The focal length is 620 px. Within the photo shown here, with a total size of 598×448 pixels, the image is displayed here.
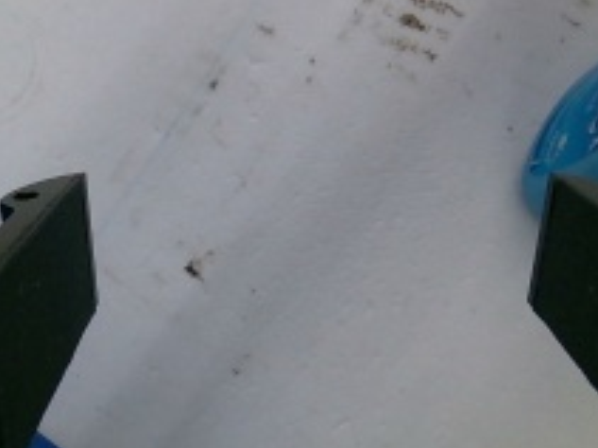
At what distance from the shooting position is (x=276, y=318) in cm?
24.4

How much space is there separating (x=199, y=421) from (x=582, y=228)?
182 millimetres

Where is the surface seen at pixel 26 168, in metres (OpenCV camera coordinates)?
(-0.113, -0.023, 0.247)

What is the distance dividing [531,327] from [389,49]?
4.91 inches

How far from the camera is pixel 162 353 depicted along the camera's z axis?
0.24 m

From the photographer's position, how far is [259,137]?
0.25 metres

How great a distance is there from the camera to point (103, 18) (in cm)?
25.3

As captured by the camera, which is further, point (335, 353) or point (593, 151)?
point (335, 353)

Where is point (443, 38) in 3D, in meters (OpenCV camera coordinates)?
(0.060, -0.077, 0.256)

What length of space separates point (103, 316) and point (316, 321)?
0.08m

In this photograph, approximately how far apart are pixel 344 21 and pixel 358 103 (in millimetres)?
36

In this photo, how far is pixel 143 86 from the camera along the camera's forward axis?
0.824 feet

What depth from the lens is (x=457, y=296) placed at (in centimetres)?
24.7

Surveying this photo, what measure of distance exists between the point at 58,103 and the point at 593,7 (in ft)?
0.75

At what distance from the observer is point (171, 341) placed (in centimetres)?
24.2

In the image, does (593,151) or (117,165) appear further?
(117,165)

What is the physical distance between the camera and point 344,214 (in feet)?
0.82

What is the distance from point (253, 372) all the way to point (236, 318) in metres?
0.02

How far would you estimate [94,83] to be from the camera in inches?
9.87

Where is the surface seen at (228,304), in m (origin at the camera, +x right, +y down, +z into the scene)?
(-0.028, 0.032, 0.244)
